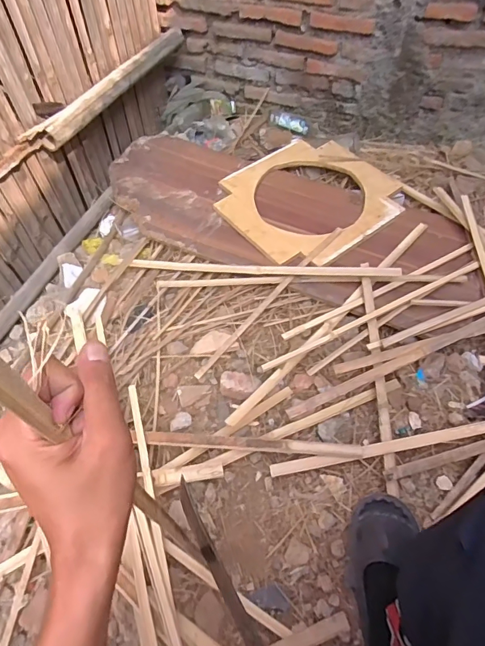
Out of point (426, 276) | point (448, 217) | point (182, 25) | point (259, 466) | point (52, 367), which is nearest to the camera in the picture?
point (52, 367)

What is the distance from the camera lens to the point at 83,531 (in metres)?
0.256

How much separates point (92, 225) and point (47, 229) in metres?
0.148

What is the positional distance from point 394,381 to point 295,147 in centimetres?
80.1

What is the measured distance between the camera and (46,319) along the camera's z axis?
1.099 meters

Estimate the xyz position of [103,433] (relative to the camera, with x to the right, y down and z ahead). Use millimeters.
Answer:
(-83, 66, 259)

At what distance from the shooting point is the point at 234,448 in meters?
0.910

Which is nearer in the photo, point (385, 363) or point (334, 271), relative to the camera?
point (385, 363)

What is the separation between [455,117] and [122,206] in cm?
110.6

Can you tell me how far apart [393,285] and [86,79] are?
996mm

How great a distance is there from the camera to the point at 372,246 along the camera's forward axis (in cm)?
117.4

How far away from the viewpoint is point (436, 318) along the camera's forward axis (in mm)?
1053

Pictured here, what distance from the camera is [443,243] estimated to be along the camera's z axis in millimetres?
1186

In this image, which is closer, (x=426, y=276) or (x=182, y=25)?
(x=426, y=276)

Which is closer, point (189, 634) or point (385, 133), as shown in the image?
point (189, 634)

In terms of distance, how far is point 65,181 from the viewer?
1217 millimetres

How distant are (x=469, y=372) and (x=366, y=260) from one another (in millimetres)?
372

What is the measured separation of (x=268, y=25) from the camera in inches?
54.87

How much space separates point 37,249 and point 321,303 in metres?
0.762

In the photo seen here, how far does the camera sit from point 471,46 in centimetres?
122.8

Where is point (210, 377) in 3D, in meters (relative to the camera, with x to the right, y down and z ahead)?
(-0.077, 0.130, 1.041)

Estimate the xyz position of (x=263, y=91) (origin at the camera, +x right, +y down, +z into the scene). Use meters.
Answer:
(0.075, -0.819, 1.538)

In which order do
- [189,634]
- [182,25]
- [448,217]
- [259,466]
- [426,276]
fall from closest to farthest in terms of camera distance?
[189,634] < [259,466] < [426,276] < [448,217] < [182,25]
